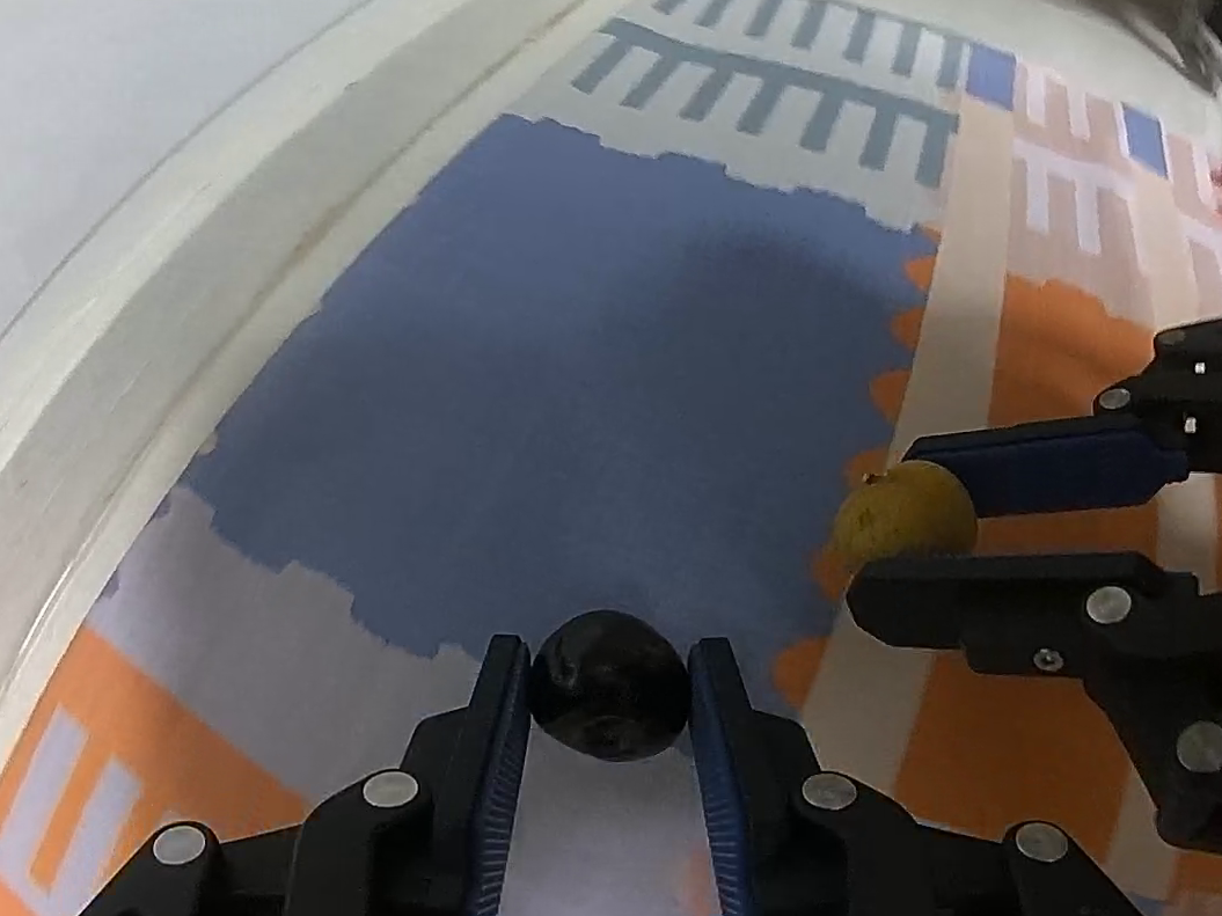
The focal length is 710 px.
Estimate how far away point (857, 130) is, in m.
0.25
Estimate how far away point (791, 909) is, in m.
0.06
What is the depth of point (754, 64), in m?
0.28
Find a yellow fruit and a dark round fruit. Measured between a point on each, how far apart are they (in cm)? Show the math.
Yellow fruit: at (915, 508), depth ≈ 12.3 cm
Dark round fruit: at (613, 691), depth ≈ 11.4 cm
Gap in the image plane ≈ 6.3 cm
Depth gap = 12.3 - 11.4 = 0.9 cm
Straight-line distance = √(gap in the image plane² + depth gap²) = √(6.3² + 0.9²) = 6.4 cm
